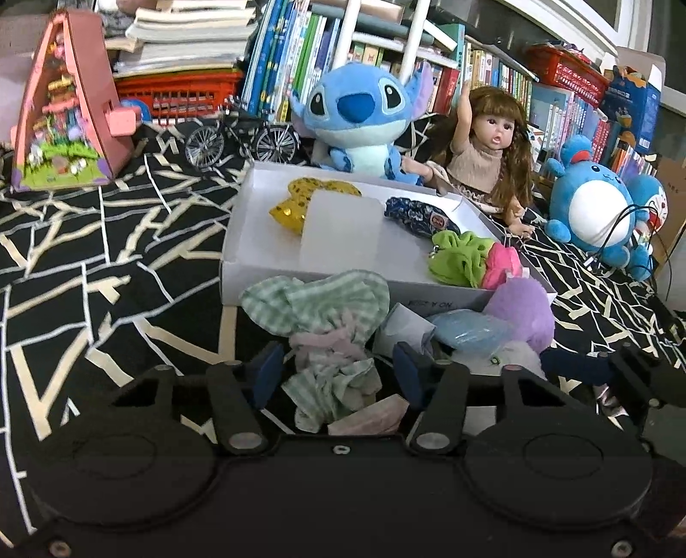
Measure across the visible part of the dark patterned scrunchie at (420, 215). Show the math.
True span ≈ 3.9 cm
Edge pixels: (417, 235), (427, 203)
Span in pixels = √((427 - 417)² + (235 - 203)²) = 34 px
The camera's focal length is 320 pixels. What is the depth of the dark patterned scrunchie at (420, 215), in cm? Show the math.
Depth = focal length × true span / span in pixels = 320 × 3.9 / 34 = 36.7 cm
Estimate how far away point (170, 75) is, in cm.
36.1
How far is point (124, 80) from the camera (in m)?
0.34
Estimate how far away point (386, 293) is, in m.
0.18
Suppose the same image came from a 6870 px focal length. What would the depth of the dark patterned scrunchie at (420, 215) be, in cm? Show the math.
Depth = focal length × true span / span in pixels = 6870 × 3.9 / 34 = 788.0 cm
